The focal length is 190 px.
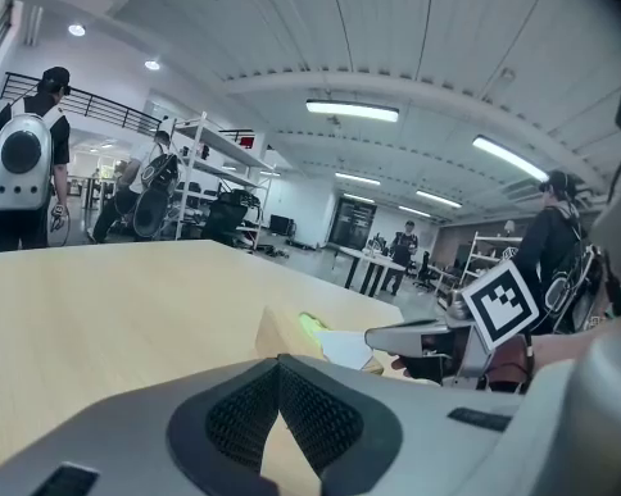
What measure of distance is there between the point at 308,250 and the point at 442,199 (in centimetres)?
378.8

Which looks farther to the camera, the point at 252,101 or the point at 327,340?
the point at 252,101

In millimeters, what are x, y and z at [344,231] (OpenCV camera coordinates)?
(974, -480, 5605)

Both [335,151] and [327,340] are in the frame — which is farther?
[335,151]

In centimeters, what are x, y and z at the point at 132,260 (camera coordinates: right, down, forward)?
(-51.7, 2.7, 42.4)

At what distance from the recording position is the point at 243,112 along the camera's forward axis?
3006mm

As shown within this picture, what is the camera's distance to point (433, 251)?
19.435 ft

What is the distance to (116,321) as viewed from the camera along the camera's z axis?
20.5cm

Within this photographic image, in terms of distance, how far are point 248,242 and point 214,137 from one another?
1.988 m

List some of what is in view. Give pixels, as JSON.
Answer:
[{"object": "box", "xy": [279, 328]}]

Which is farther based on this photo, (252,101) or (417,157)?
(417,157)

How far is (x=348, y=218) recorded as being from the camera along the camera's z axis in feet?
18.270

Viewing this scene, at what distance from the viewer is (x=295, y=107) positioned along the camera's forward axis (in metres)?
2.920

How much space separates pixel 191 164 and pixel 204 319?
2.220 meters

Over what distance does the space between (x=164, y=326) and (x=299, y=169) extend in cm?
564.7

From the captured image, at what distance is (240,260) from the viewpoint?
0.780 m

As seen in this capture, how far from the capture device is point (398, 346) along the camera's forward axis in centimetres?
20.2

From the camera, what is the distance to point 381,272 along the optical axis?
2889 millimetres
